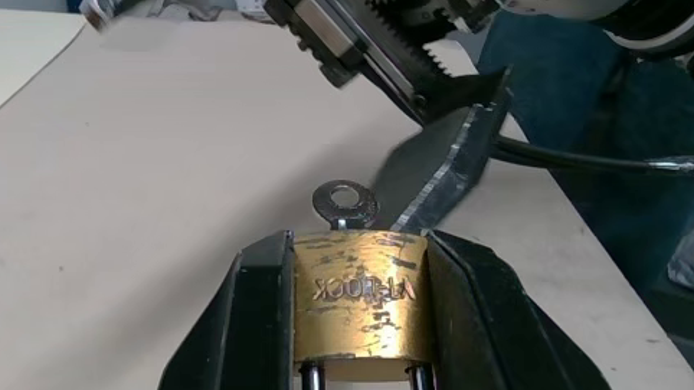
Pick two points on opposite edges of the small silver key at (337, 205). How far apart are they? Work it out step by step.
Real size ≈ 1.3 cm
Edges: (313, 205), (377, 205)
Size in the image = 377 − 313 = 64 px
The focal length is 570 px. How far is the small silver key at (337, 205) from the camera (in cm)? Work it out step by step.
Depth = focal length × real size ÷ size in the image = 570 × 1.3 ÷ 64 = 11.6 cm
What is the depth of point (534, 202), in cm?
33.6
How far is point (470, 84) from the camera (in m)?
0.146
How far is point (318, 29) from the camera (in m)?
0.150
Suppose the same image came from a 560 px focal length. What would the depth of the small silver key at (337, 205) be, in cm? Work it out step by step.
Depth = focal length × real size ÷ size in the image = 560 × 1.3 ÷ 64 = 11.4 cm
